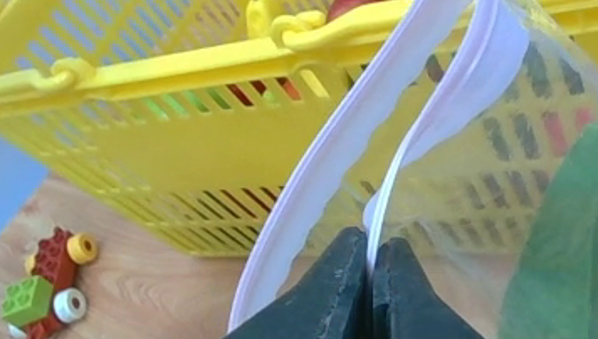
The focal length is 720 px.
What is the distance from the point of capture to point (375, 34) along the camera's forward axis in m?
0.296

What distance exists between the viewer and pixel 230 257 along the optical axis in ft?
2.001

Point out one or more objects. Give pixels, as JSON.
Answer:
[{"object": "zipper", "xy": [356, 118]}]

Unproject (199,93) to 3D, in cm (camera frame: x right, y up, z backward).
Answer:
(-5.0, 4.0, -39.0)

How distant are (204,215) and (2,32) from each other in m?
0.185

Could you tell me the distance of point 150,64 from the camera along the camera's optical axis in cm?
37.5

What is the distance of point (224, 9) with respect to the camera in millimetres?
696

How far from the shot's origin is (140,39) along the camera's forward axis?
0.618 meters

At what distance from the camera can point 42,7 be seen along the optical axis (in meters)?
0.546

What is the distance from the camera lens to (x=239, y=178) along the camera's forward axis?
0.465 metres

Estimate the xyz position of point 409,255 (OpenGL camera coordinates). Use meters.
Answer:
(0.020, -0.016, -0.129)

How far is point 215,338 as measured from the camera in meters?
0.563
